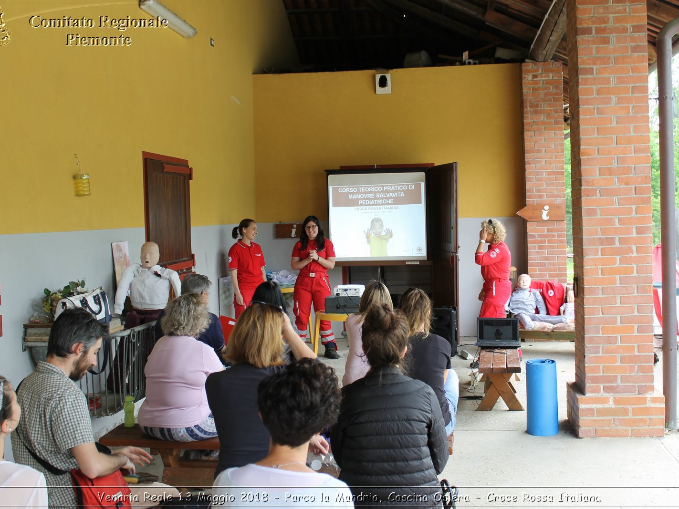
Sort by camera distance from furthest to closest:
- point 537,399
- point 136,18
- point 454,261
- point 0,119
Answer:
point 454,261, point 136,18, point 537,399, point 0,119

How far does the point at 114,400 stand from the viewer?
4.62m

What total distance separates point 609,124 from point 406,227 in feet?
13.9

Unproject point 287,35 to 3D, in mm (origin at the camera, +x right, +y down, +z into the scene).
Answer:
(-901, -3809, 11016)

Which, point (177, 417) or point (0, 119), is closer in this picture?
point (177, 417)

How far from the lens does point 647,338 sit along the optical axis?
14.4ft

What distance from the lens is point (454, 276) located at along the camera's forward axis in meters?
7.55

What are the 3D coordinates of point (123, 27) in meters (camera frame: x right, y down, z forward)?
(-1.80, -1.90, 5.32)

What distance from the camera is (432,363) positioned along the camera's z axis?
3.32 meters

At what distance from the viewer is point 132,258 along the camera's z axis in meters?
5.51

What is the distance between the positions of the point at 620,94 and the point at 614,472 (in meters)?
2.53

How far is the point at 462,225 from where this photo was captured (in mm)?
8716

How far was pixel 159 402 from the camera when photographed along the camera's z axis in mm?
3093

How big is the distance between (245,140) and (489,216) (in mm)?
3492

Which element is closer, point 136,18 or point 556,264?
point 136,18

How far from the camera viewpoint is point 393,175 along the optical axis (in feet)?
27.9

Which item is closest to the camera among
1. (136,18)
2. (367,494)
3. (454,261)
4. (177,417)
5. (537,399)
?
(367,494)

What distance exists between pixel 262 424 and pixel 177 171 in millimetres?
4398

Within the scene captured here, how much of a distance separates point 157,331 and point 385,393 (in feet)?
7.21

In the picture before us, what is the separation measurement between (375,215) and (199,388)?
18.6 ft

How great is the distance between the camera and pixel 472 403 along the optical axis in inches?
216

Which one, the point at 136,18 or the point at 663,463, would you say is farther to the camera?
the point at 136,18

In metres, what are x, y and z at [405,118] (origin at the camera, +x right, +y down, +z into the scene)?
(0.92, -1.90, 8.80)
